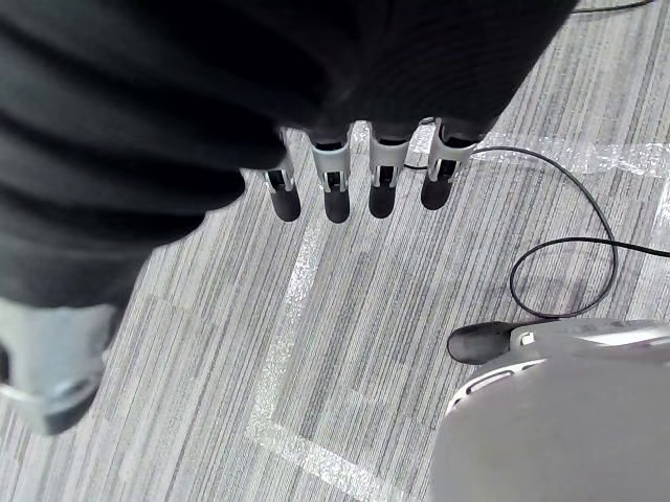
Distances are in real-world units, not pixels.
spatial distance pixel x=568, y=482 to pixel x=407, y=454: 488 millimeters.
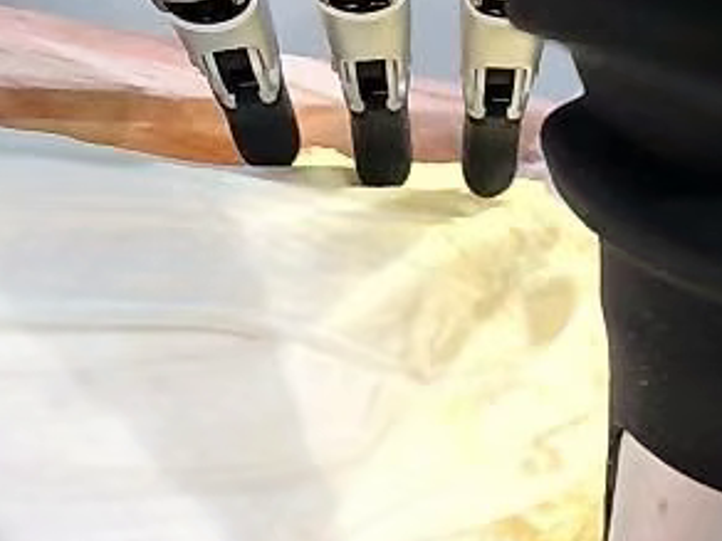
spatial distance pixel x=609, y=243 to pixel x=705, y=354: 12 millimeters.
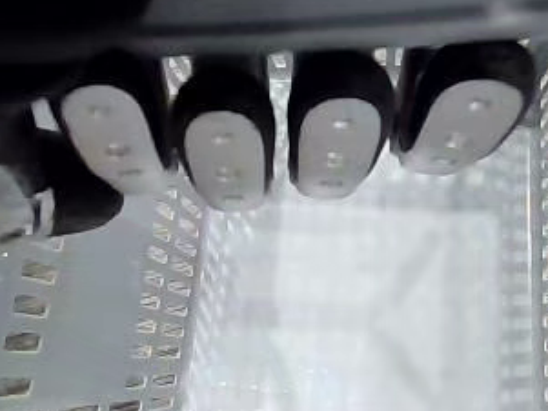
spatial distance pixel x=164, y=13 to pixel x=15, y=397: 188 millimeters.
